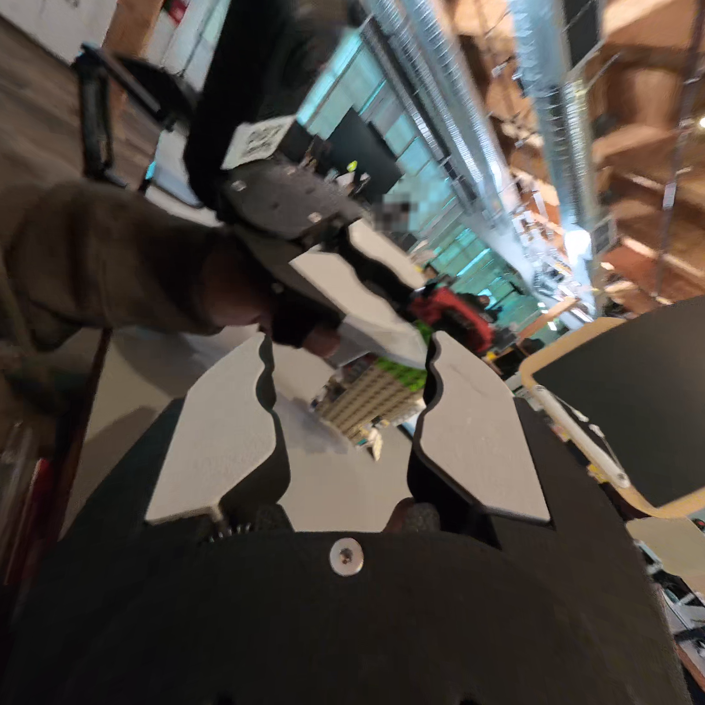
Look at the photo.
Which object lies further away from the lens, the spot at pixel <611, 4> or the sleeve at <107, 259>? The spot at pixel <611, 4>
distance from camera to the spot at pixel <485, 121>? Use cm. 458.5 centimetres
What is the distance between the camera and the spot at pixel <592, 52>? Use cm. 215.0 centimetres
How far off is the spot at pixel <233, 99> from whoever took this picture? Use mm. 128 millimetres
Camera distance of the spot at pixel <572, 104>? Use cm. 248.6 centimetres
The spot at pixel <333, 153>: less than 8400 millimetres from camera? Yep
